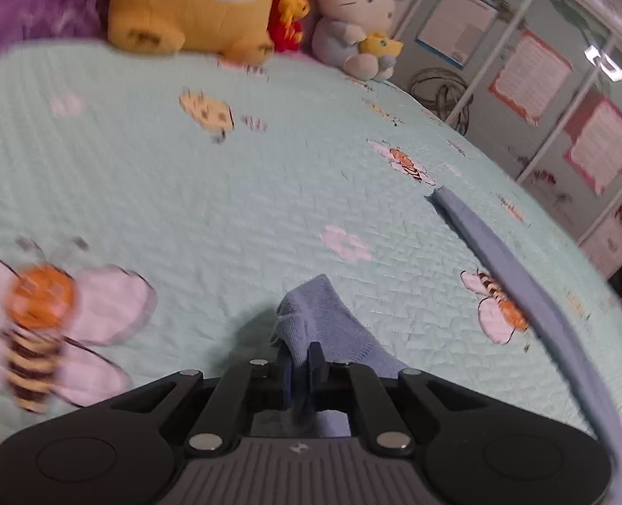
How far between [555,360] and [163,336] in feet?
1.656

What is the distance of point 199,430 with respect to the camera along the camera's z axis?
0.063 m

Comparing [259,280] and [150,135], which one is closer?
[259,280]

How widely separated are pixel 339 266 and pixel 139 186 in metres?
0.189

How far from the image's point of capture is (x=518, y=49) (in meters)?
1.571

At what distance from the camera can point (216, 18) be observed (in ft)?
1.643

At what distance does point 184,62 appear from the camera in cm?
50.0

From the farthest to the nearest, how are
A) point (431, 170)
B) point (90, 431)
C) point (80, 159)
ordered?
point (431, 170) > point (80, 159) > point (90, 431)

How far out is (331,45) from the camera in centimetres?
106.6

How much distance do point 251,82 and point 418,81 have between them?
207.2 cm

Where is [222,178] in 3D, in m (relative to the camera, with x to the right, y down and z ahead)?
(-0.085, -0.073, 0.296)

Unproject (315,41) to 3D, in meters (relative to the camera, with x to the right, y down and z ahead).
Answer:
(0.025, -0.856, 1.089)

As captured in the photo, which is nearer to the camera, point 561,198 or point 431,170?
point 431,170

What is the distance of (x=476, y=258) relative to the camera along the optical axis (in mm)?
439

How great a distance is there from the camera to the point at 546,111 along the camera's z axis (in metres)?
1.650

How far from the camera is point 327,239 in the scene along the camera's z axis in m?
0.300

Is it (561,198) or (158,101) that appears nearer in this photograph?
(158,101)

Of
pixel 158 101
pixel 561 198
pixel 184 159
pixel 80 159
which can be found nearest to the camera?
pixel 80 159

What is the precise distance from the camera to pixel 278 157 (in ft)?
1.223

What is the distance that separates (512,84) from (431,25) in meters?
0.744

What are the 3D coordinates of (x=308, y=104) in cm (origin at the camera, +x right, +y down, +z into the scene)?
(-0.3, -28.9, 57.7)

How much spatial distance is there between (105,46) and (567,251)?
1.515 metres

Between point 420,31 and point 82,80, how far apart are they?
2.448 m
